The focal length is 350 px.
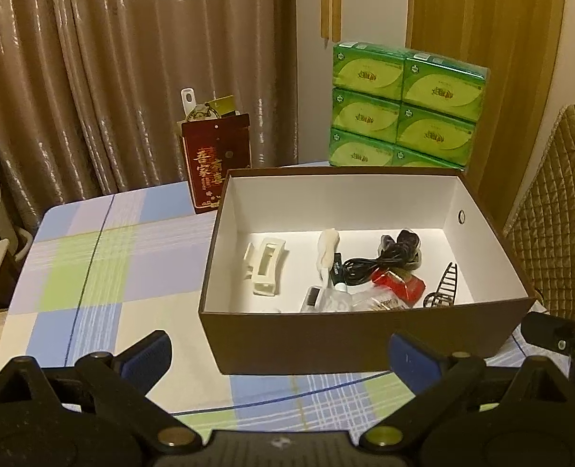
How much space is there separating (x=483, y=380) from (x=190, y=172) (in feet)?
1.713

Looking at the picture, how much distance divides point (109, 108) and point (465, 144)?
4.268 feet

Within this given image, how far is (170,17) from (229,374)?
4.309ft

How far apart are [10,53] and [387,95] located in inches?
54.64

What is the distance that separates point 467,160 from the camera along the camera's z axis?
0.532 m

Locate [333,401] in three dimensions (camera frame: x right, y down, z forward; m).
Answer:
(0.050, 0.180, 0.350)

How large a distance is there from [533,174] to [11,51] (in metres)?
1.872

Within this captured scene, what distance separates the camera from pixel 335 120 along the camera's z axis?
2.106 feet

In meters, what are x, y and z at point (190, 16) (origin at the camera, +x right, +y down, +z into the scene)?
(-0.364, -0.838, 1.142)

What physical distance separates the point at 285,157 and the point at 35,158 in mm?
1157

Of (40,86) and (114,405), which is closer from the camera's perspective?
(114,405)

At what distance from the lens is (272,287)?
455 millimetres

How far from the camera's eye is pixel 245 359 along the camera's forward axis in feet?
1.146

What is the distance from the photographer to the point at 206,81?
4.344 feet

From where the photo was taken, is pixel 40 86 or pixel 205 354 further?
pixel 40 86

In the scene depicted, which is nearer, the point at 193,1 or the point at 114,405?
the point at 114,405

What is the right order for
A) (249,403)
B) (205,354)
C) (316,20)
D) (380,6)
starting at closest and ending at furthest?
1. (249,403)
2. (205,354)
3. (380,6)
4. (316,20)

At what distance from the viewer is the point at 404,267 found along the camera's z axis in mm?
490

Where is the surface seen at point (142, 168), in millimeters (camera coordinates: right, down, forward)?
(-647, -296, 1478)

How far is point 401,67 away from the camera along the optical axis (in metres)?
0.510

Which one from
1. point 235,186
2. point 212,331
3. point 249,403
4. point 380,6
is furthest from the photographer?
point 380,6

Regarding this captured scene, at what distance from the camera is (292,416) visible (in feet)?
1.106

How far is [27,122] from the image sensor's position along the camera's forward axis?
1.127 meters
